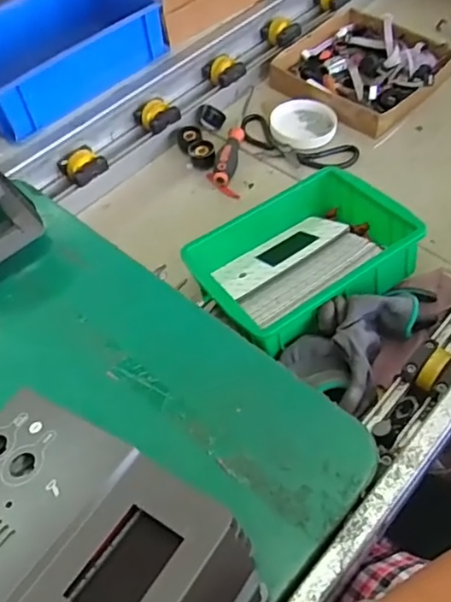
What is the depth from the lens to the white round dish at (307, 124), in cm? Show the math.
Edges: (269, 123), (338, 123)
True span parallel to the image plane ~ 10.8 cm
Span in pixels = 338 - 269 = 69 px
Focal length ~ 590 px
Distance = focal length * true span / span in pixels = 590 * 10.8 / 69 = 92.3 cm
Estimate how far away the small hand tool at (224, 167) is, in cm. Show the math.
Edges: (237, 126), (231, 197)
True span parallel to the image plane ~ 10.6 cm
Span in pixels = sqrt((237 - 231)**2 + (197 - 126)**2) = 71 px
Distance = focal length * true span / span in pixels = 590 * 10.6 / 71 = 88.1 cm
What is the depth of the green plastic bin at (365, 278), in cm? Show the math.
Edges: (222, 311), (403, 205)
True span parallel to the image plane ~ 25.1 cm
Span in pixels = sqrt((403 - 222)**2 + (311 - 205)**2) = 210 px
Distance = focal length * true span / span in pixels = 590 * 25.1 / 210 = 70.5 cm
